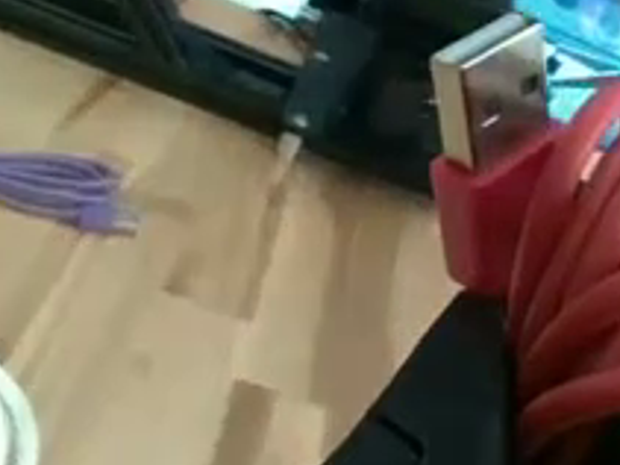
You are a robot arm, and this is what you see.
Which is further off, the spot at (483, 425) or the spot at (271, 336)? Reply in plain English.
Measured from the camera, the farther of the spot at (483, 425) and the spot at (271, 336) is the spot at (271, 336).
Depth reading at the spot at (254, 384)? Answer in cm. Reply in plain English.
Relative to the camera, the spot at (254, 384) sits at a depth of 42.5 centimetres.
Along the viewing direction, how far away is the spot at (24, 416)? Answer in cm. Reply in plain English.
The depth of the spot at (24, 416) is 35.9 centimetres.
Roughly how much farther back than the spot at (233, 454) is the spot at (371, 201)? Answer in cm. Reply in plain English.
The spot at (371, 201) is more remote from the camera than the spot at (233, 454) by 19.0 centimetres.
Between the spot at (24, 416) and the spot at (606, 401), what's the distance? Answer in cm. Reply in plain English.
Measured point to point, the spot at (24, 416) and the spot at (606, 401) are 31.2 centimetres apart.
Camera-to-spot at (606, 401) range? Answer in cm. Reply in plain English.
Measured from the camera, the spot at (606, 401) is 7.6 centimetres away.
